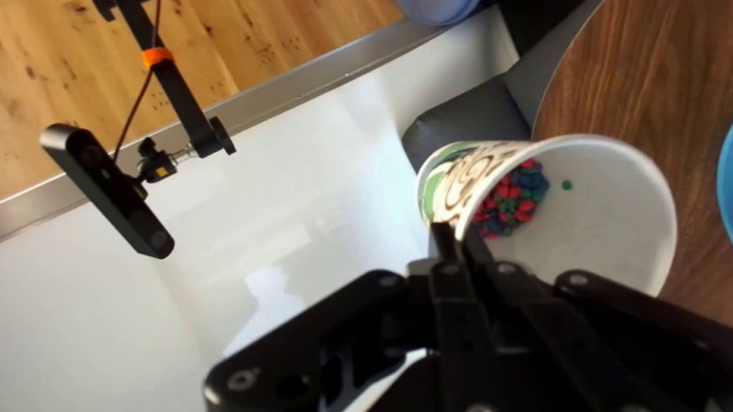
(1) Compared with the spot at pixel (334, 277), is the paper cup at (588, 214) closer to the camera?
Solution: yes
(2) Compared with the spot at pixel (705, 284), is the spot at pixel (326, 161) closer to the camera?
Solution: no
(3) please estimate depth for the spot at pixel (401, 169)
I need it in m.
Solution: 1.75
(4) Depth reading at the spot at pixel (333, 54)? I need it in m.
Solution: 1.75
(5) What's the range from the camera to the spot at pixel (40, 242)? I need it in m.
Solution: 1.53
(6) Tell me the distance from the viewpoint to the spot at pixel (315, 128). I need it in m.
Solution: 1.71
